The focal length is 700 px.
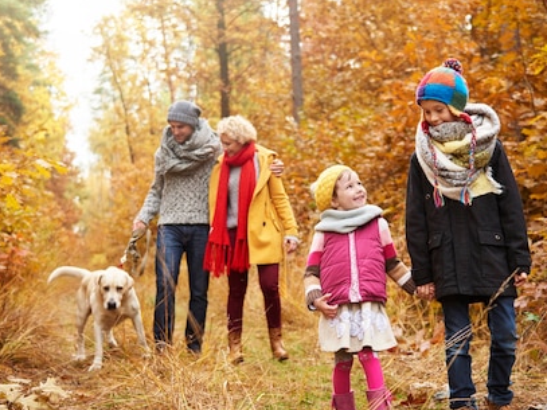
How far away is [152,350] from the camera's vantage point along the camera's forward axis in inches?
216

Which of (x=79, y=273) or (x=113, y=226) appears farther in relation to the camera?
(x=113, y=226)

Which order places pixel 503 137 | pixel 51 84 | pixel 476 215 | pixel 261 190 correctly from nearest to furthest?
pixel 476 215, pixel 261 190, pixel 503 137, pixel 51 84

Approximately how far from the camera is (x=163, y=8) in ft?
61.1

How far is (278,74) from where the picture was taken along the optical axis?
2243 centimetres

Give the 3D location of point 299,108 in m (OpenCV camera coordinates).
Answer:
(0.60, -2.24, 16.20)

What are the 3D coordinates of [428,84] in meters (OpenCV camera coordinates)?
(0.84, -0.66, 3.76)

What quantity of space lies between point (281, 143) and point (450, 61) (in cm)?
985

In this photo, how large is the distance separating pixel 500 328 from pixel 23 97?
2558 cm

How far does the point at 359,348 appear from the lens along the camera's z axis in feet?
11.9

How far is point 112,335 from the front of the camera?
22.4ft

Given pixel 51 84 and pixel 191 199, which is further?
pixel 51 84

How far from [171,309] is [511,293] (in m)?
3.02

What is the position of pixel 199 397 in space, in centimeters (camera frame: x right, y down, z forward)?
(-41, 106, 386)

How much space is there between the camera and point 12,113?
73.0 ft

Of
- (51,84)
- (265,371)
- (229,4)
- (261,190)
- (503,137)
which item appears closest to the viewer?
(265,371)

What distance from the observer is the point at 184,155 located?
20.0ft

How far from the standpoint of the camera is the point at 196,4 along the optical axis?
20.6m

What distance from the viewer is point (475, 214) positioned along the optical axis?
375 cm

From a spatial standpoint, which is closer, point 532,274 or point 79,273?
point 532,274

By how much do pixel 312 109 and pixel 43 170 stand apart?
13946mm

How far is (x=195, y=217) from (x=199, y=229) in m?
0.12

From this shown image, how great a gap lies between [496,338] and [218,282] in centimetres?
657
